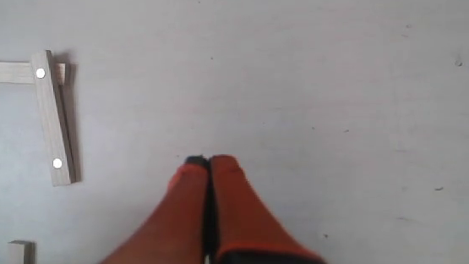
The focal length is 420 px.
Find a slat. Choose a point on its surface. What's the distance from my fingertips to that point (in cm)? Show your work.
Where the fingertips would meet: pixel (210, 186), depth: about 12.0 cm
Slat: pixel (49, 96), depth: about 33.9 cm
Ahead = object depth - fingertip depth = 33.9 - 12.0 = 21.9 cm
Right of the fingertips: about -13.1 cm
Down from the fingertips: about -1.5 cm
Total distance = sqrt(ahead^2 + right^2 + down^2) = sqrt(21.9^2 + (-13.1)^2 + (-1.5)^2) = 25.6 cm
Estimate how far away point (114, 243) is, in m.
0.32
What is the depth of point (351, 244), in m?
0.27
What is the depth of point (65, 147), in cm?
33.7
